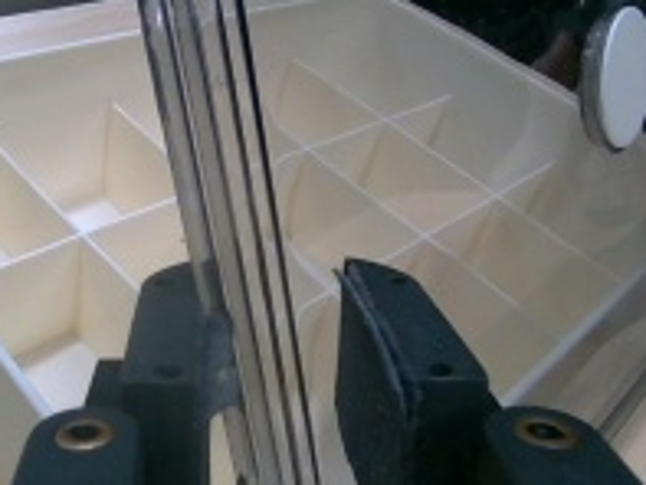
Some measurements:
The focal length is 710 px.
<question>If I'm looking through this camera, how far away is the box at (4, 227) in cm?</question>
<answer>26.2 centimeters.</answer>
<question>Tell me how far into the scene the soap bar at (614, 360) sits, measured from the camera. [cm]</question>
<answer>Not found.</answer>
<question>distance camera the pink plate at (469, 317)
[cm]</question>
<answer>Not in the image.</answer>
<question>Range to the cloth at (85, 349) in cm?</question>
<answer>Not in this picture.</answer>
